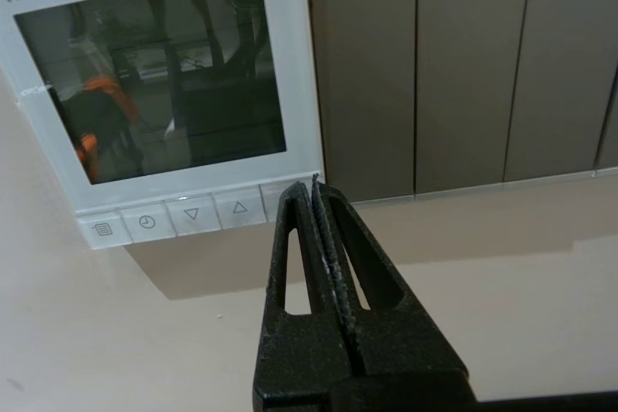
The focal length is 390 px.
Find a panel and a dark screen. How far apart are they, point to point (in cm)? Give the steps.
Panel: pixel (462, 90), depth ~ 10.9 cm
Dark screen: pixel (157, 90), depth ~ 10.6 cm
Difference in the image plane ~ 8.6 cm
Depth difference = 10.9 - 10.6 = 0.3 cm
Distance = sqrt(difference in the image plane**2 + depth difference**2) = sqrt(8.6**2 + 0.3**2) = 8.6 cm
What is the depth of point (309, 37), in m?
0.098
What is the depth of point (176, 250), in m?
0.155
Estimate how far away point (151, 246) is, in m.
0.153
